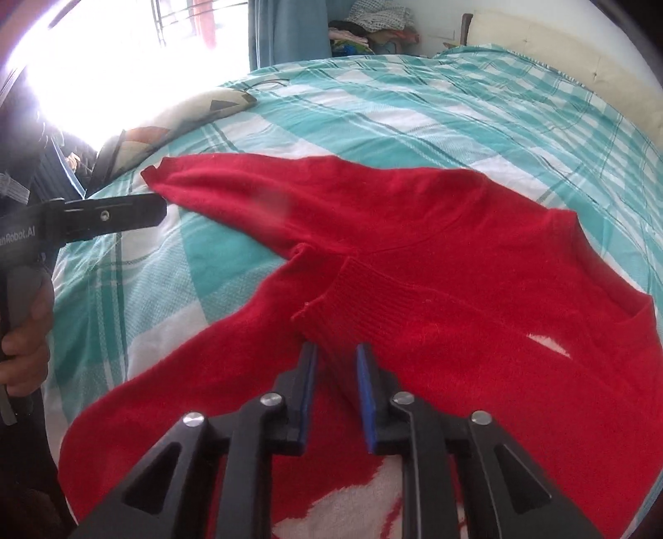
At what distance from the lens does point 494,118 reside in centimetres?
33.4

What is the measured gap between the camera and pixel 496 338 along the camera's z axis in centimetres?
12.5

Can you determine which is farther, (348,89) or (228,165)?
(348,89)

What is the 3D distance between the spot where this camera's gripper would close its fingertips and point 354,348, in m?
0.010

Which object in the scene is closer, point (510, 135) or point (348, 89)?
point (510, 135)

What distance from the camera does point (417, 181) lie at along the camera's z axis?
0.195 m

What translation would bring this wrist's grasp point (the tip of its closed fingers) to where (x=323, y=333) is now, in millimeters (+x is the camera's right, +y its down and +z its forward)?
(-7, -11, 3)

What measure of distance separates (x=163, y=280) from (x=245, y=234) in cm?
7.7

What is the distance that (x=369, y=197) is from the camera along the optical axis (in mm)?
196

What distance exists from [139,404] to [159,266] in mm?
116

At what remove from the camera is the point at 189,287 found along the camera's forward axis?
16.4 centimetres

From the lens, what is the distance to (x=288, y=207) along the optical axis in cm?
19.3

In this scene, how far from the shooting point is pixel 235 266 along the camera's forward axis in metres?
0.171

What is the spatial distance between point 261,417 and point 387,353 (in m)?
0.079

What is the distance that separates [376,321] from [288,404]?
0.076m

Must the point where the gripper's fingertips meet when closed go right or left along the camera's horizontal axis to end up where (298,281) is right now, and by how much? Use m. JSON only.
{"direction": "left", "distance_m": 0.023}

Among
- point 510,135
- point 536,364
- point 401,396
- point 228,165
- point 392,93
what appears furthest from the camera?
point 392,93

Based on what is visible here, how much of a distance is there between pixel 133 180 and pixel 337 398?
0.439m

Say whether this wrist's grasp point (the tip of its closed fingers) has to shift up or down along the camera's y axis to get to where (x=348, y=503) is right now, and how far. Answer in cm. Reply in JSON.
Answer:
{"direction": "down", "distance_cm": 6.3}

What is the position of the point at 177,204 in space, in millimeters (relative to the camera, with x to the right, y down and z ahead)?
(-172, -89, 232)

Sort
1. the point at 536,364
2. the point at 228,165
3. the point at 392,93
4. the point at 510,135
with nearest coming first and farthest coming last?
the point at 536,364 → the point at 228,165 → the point at 510,135 → the point at 392,93

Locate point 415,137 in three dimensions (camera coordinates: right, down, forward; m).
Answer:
(0.094, -0.173, 0.253)

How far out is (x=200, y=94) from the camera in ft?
1.248

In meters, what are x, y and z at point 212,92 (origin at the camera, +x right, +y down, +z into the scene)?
(-0.267, -0.421, 0.391)

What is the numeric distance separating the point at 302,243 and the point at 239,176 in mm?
121

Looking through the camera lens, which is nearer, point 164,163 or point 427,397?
point 427,397

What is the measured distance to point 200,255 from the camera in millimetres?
180
